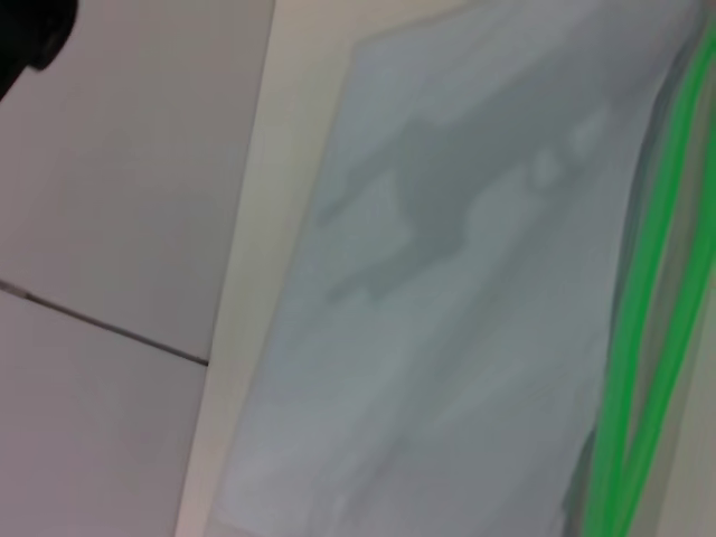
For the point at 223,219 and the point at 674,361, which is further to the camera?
the point at 223,219

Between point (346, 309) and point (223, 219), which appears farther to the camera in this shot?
point (223, 219)

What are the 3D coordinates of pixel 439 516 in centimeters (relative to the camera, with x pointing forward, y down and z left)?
(27.9, 9.9, -3.6)

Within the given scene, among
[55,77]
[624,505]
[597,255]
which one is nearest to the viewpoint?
[624,505]

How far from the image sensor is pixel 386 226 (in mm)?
371

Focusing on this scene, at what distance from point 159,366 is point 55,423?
0.228 feet

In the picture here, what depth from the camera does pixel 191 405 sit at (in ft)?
1.38

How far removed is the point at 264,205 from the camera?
1.523ft

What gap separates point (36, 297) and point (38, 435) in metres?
0.07

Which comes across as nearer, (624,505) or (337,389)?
(624,505)

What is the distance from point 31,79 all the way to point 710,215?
1.144 feet

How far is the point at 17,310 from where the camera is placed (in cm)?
35.2

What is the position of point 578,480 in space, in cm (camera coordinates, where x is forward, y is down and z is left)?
(24.7, 7.5, -8.2)

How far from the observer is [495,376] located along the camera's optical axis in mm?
287

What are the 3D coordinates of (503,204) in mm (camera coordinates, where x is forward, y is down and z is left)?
(320, -32, -72)

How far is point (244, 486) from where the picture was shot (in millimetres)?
367

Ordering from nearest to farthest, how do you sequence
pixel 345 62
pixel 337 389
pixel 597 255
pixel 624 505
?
pixel 624 505
pixel 597 255
pixel 337 389
pixel 345 62

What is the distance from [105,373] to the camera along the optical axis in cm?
38.1

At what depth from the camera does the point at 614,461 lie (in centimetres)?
24.1

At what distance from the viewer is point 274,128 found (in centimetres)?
49.5

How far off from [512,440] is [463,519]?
37mm

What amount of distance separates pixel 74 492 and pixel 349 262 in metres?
0.19

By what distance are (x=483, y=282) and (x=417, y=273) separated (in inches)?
1.61
